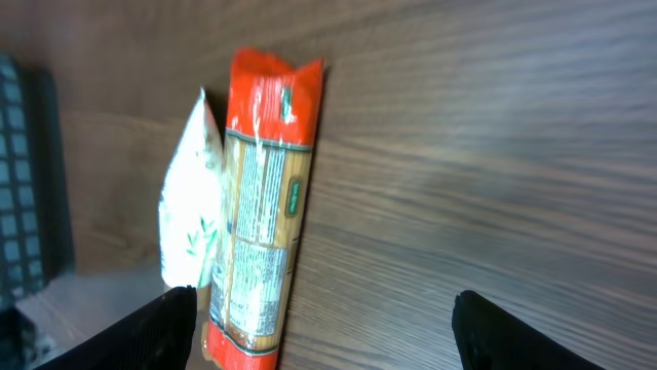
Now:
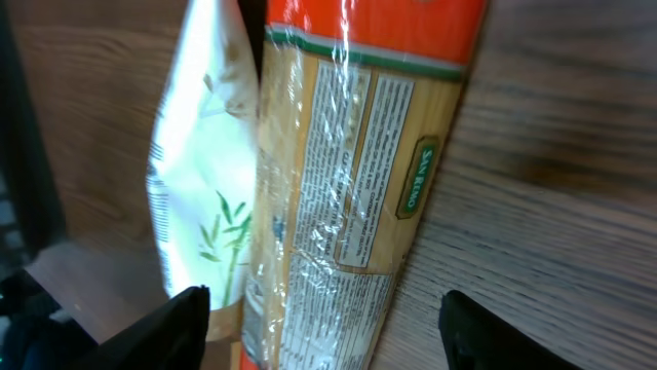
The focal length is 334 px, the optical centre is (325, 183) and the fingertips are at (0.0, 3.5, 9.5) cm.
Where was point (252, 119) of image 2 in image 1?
[219, 172]
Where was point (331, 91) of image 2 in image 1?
[250, 159]
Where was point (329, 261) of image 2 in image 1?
[253, 241]
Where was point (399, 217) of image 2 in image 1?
[287, 216]
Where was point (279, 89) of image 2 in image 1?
[230, 157]
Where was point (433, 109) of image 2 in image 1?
[296, 164]
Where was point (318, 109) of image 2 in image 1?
[246, 166]
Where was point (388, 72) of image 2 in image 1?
[273, 149]
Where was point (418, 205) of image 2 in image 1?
[297, 210]
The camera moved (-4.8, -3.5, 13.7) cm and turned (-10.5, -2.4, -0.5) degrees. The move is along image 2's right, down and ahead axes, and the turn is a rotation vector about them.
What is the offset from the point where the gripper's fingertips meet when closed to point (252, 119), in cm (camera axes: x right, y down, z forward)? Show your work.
Match in image 1: (219, 172)
Lens distortion: small
Corrected for the turn = (219, 172) rotated by (10.5, 2.4, 0.5) degrees = (232, 109)
Parallax in x = 232 - 252 = -20 px
Pixels from centre = 232 - 325 = -93 px
Depth = (focal length * move right - pixels from centre * move ahead) / parallax = (334 * (-4.8) - (-93) * 13.7) / (-20) = (-1603.2 - (-1274.1)) / (-20) = -329.1 / (-20) = 16.5 cm
Right of the camera = (x - centre x) * depth / focal length = (252 - 325) * 16.5 / 334 = -3.6 cm
Down from the camera = (y - centre y) * depth / focal length = (119 - 183) * 16.5 / 334 = -3.2 cm
From the fingertips = (right, down, depth) - fingertips = (-3.6, -3.2, 16.5) - (0.0, 3.5, 9.5) = (-3.6, -6.7, 7.0) cm
Between the fingers? no
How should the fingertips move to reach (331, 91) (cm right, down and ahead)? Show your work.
Match in image 1: (250, 159)
Lens distortion: small
Corrected for the turn = (250, 159) rotated by (10.5, 2.4, 0.5) degrees = (263, 96)
Parallax in x = 263 - 331 = -68 px
Pixels from centre = 263 - 325 = -62 px
Depth = (focal length * move right - pixels from centre * move ahead) / parallax = (334 * (-4.8) - (-62) * 13.7) / (-68) = (-1603.2 - (-849.4)) / (-68) = -753.8 / (-68) = 11.1 cm
Right of the camera = (x - centre x) * depth / focal length = (331 - 325) * 11.1 / 334 = 0.2 cm
Down from the camera = (y - centre y) * depth / focal length = (91 - 183) * 11.1 / 334 = -3.1 cm
From the fingertips = (right, down, depth) - fingertips = (0.2, -3.1, 11.1) - (0.0, 3.5, 9.5) = (0.2, -6.6, 1.6) cm
Between the fingers? no
